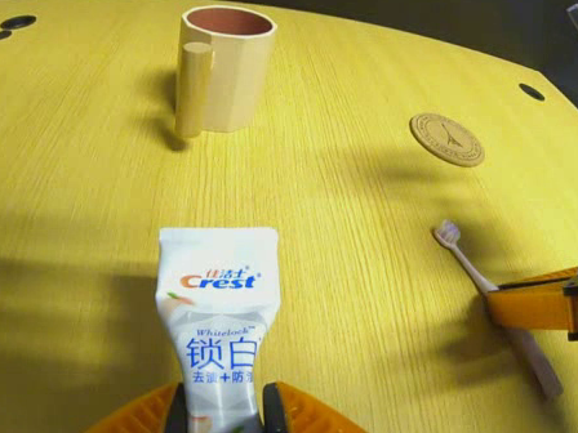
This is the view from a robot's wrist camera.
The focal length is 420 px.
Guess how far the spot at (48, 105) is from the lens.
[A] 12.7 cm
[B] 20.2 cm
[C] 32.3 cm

[C] 32.3 cm

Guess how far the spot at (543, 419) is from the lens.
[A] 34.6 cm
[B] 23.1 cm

[B] 23.1 cm

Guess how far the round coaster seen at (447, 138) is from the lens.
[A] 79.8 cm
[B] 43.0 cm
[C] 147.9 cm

[B] 43.0 cm

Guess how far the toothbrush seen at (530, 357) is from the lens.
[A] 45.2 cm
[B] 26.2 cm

[B] 26.2 cm

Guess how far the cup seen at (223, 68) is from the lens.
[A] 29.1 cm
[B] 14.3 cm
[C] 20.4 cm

[A] 29.1 cm

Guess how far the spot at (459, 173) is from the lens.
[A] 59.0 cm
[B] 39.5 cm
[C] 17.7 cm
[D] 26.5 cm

[B] 39.5 cm

